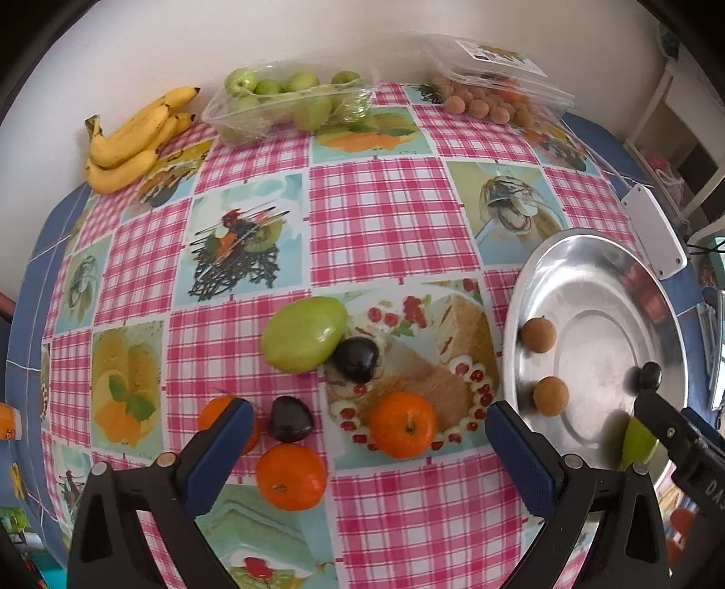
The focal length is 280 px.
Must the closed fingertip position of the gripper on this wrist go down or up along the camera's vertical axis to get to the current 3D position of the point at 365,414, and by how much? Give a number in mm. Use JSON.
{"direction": "down", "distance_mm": 24}

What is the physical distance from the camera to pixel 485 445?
0.156 meters

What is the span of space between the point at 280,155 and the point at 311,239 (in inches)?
4.66

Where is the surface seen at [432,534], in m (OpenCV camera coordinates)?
(0.042, 0.139, 0.137)

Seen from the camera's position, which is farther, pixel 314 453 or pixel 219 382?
pixel 219 382

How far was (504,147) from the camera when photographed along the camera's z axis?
0.239m

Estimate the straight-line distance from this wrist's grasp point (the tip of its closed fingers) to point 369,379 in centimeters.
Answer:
3.1

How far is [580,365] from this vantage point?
6.67 inches

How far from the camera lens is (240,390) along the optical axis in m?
0.170

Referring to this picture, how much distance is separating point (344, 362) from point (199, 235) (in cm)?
17.9

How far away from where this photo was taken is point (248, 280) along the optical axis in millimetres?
195

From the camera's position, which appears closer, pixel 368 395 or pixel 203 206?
pixel 368 395

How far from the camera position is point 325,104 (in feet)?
0.698

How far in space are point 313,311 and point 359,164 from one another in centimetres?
15.9

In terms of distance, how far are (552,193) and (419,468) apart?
28.3 cm

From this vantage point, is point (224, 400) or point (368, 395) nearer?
point (224, 400)

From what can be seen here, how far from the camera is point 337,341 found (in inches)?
6.26

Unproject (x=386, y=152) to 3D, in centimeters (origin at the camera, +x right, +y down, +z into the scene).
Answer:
(1.8, -15.9, 23.3)

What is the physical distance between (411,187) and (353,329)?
0.442ft

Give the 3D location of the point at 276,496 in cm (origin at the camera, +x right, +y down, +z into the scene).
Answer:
(-4.9, 9.5, 12.1)

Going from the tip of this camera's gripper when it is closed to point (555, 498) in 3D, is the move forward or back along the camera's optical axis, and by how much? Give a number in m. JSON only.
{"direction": "back", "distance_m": 0.077}

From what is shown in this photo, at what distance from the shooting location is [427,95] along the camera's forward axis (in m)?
0.283

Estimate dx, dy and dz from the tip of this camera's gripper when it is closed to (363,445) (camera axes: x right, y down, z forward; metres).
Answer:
(-0.002, 0.043, 0.029)

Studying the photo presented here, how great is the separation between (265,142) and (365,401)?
0.281 metres

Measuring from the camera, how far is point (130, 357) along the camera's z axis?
0.176 m
